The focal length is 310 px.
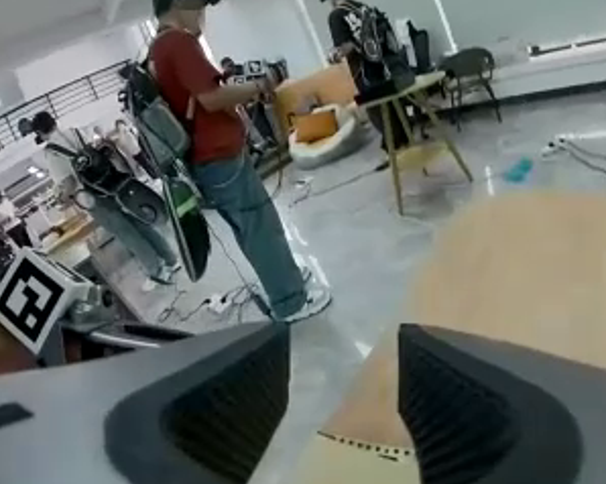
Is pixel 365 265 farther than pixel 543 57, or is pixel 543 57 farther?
pixel 543 57

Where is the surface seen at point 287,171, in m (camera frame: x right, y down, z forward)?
(-0.192, -0.830, 3.619)

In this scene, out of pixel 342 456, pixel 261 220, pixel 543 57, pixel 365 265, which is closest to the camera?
pixel 342 456

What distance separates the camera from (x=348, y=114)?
329.1cm

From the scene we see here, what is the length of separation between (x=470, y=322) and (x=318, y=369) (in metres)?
0.761

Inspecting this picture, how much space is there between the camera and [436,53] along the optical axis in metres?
2.670

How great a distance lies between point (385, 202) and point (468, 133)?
113.0 cm

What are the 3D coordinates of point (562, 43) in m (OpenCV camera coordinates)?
(2.283, -1.676, 1.776)

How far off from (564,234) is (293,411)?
99.2 cm

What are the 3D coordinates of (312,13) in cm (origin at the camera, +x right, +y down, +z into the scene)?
(4.6, -293.0, 329.9)

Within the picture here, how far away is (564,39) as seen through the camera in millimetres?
1741

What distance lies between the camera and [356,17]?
1.827 m

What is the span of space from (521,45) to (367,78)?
161.4cm

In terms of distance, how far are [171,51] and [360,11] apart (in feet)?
5.381

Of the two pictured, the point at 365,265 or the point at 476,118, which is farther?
the point at 476,118

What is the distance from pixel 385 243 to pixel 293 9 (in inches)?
139.03

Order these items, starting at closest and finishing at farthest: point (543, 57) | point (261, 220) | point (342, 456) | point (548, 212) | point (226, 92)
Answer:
point (342, 456)
point (548, 212)
point (226, 92)
point (261, 220)
point (543, 57)

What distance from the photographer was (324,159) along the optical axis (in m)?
3.175

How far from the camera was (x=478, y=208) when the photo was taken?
739 millimetres

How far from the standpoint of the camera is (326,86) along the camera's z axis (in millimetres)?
3629

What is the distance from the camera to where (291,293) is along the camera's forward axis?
1375 millimetres

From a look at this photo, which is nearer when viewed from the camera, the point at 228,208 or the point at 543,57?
the point at 228,208

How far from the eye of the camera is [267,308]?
5.099ft
